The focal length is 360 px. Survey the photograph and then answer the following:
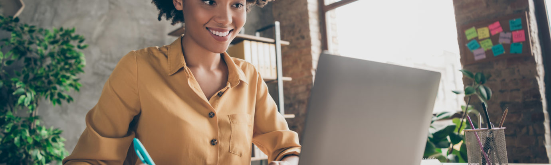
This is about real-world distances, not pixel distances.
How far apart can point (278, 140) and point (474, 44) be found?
95.1 inches

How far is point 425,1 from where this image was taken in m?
3.38

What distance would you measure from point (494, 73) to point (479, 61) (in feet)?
0.46

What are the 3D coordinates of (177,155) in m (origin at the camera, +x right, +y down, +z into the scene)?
(-0.24, 0.18, 0.90)

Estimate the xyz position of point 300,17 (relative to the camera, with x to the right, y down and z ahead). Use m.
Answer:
(0.28, -0.72, 4.00)

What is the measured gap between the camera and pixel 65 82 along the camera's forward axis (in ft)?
8.29

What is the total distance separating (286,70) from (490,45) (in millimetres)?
2066

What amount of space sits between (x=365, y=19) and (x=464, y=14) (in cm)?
109

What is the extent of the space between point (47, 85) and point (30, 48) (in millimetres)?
307

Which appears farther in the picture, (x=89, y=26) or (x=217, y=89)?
(x=89, y=26)

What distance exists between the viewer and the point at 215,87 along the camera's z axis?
1021 millimetres

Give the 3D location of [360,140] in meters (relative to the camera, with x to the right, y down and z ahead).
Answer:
(0.14, 0.09, 0.59)

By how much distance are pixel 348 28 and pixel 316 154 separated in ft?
11.7

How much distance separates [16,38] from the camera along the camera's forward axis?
2.47 meters

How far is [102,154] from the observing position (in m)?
0.82

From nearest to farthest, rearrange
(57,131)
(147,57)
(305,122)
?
1. (305,122)
2. (147,57)
3. (57,131)

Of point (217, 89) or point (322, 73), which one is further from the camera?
point (217, 89)

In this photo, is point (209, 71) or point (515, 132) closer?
point (209, 71)

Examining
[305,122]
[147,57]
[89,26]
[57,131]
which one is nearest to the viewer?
[305,122]

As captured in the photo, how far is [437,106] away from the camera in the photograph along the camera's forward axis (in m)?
3.23

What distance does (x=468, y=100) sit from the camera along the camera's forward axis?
285 centimetres

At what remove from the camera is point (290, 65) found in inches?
161

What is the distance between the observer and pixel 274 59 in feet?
11.5
